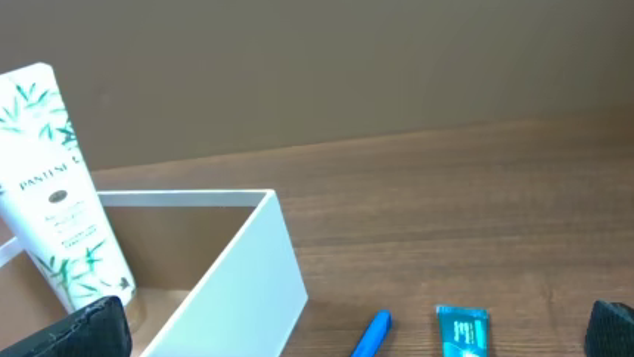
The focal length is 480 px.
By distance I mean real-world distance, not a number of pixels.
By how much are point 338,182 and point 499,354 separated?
0.281 m

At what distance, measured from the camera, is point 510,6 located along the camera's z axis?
509 mm

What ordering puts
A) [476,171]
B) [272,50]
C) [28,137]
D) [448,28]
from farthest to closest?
[272,50] > [448,28] > [476,171] > [28,137]

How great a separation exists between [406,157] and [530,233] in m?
0.199

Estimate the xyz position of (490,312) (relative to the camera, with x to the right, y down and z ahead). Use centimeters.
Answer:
(12.1, 9.3, 32.9)

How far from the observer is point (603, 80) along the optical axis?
53.1 centimetres

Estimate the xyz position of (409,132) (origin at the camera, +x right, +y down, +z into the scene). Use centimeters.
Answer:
(12.1, -6.1, 61.5)

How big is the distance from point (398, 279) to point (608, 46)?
14.95 inches

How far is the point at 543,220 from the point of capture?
1.309 ft

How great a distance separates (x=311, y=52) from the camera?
0.586 meters

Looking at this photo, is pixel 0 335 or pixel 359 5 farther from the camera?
pixel 359 5

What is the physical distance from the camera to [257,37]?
0.589 meters

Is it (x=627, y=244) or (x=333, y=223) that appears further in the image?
(x=333, y=223)

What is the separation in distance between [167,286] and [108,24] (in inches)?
14.38

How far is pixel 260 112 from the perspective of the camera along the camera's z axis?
0.644 metres

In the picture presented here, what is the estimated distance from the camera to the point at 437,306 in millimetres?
347

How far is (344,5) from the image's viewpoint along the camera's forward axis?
54.6 cm

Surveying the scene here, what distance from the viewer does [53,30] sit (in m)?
0.638

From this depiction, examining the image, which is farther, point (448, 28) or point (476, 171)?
point (448, 28)

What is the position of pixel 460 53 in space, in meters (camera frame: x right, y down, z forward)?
(0.172, -0.149, 0.550)

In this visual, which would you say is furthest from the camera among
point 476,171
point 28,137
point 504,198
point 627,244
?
point 476,171

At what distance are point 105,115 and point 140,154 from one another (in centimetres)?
7.0

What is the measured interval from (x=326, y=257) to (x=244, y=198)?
0.114 meters
